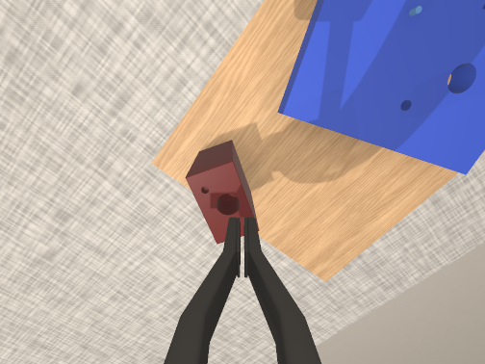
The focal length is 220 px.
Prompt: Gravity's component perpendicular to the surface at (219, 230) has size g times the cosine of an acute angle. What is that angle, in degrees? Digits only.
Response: 0

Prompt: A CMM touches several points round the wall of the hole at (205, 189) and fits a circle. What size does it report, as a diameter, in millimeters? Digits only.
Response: 6

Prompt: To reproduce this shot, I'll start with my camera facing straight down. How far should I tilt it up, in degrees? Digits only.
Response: 22

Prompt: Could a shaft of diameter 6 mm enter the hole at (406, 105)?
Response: yes

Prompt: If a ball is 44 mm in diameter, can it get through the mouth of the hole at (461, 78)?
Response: no

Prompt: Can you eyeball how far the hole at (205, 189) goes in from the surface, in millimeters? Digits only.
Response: 5

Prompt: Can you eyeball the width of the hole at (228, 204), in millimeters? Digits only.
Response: 19

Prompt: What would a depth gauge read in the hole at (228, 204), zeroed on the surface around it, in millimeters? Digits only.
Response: 24

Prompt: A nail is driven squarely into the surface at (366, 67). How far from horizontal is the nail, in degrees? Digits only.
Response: 90

